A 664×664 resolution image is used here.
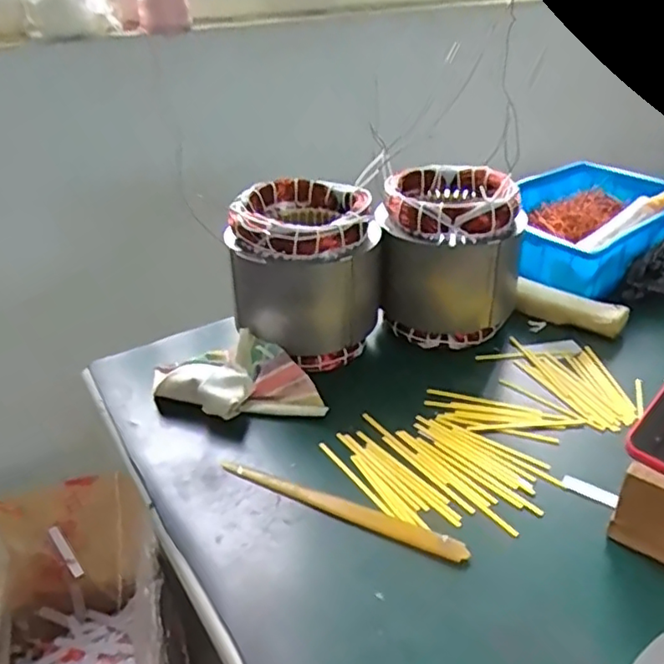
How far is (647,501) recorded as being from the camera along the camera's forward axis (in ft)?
1.415

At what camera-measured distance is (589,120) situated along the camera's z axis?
1.530m

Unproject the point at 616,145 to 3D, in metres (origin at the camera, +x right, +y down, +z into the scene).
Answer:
(0.754, -0.493, 1.627)

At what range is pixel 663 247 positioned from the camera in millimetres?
724

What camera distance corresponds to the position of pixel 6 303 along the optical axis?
922 millimetres

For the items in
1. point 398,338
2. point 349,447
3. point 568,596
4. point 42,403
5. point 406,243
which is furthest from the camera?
point 42,403

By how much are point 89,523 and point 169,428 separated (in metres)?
0.465

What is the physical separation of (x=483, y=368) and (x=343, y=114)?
107.5 centimetres

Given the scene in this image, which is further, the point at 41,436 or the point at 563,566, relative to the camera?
the point at 41,436

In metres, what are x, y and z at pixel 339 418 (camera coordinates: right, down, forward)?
(0.007, 0.080, 0.569)

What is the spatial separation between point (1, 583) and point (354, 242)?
0.666 meters

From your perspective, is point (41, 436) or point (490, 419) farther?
point (41, 436)

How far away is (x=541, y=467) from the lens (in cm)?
52.1

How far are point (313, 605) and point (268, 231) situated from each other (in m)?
0.311

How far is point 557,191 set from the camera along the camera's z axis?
2.960 ft

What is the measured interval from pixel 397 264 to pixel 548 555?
0.308 metres

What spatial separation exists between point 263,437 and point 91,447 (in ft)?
2.056

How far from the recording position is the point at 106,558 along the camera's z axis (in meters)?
0.931

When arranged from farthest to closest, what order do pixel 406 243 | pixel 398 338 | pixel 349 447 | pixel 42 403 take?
pixel 42 403 > pixel 398 338 > pixel 406 243 > pixel 349 447

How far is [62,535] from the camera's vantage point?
0.944 meters

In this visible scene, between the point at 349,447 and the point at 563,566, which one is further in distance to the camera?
the point at 349,447

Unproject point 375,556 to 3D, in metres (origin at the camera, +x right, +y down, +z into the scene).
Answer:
(0.032, 0.166, 0.453)

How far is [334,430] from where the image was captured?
1.837 ft
